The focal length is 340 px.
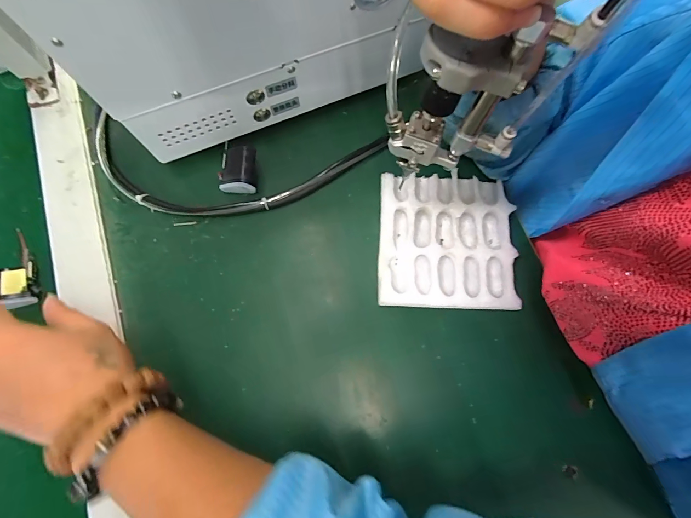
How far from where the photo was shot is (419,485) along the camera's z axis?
29.4 cm

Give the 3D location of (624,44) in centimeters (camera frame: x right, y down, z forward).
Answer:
(19.2, -14.8, 22.4)

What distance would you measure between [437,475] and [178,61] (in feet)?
1.32

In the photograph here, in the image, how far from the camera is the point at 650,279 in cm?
23.2

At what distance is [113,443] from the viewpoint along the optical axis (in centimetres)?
20.6

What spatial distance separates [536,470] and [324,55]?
41.2 cm

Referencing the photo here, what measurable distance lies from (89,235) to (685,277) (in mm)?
489

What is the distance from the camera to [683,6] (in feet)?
0.64

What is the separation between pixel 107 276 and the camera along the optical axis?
331 mm

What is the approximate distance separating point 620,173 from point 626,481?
241 millimetres

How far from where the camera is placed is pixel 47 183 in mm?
348

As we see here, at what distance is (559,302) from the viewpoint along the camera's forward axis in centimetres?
27.5

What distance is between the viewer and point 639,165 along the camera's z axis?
211mm

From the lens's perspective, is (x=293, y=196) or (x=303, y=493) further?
(x=293, y=196)

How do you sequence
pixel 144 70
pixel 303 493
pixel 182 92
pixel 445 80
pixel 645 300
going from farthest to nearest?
pixel 182 92
pixel 144 70
pixel 645 300
pixel 303 493
pixel 445 80

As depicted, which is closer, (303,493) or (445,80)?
(445,80)

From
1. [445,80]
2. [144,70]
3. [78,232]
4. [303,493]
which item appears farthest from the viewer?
[78,232]

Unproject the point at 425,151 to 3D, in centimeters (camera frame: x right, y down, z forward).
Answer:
(5.6, -7.6, 23.2)

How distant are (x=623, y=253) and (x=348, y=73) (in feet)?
0.94

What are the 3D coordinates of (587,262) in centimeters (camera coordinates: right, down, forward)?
(21.3, 0.2, 29.0)

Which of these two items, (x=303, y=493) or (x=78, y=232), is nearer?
(x=303, y=493)

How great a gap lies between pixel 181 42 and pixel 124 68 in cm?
4.4

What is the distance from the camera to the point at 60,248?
1.075ft
